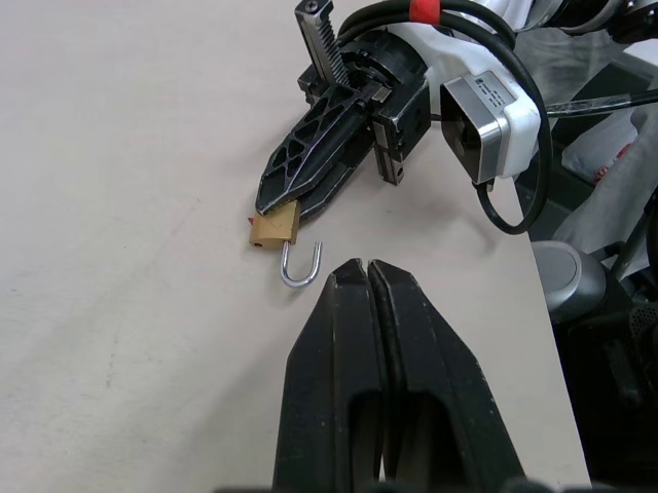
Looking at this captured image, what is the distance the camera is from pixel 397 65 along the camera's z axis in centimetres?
19.0

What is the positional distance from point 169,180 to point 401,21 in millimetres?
141

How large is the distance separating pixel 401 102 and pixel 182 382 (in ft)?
0.51

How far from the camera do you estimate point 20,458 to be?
0.455 ft

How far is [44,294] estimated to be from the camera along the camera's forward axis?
0.560 feet

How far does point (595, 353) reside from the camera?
0.36m

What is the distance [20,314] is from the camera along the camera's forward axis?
0.539 ft

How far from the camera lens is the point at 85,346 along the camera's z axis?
16.3cm

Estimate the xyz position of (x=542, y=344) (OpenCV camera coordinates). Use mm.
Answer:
(110, 50, 208)

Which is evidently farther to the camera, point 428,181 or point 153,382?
point 428,181

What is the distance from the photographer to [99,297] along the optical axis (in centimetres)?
17.5

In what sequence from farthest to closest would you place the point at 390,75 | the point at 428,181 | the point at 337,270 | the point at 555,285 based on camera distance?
the point at 555,285 → the point at 428,181 → the point at 390,75 → the point at 337,270

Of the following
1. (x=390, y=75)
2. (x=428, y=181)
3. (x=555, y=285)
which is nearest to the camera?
(x=390, y=75)

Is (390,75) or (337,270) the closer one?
(337,270)

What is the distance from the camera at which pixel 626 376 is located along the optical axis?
321 millimetres

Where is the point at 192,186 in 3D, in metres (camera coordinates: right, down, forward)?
(-0.073, -0.033, 0.219)

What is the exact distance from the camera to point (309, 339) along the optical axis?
0.07 meters

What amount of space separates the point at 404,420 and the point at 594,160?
1279 millimetres

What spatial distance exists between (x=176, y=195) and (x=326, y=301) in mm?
164

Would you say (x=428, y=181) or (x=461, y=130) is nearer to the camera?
(x=461, y=130)

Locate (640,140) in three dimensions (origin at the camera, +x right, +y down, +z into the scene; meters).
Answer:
(0.617, -0.215, 0.795)

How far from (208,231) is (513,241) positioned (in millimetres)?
177

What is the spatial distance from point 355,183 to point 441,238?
0.06 metres
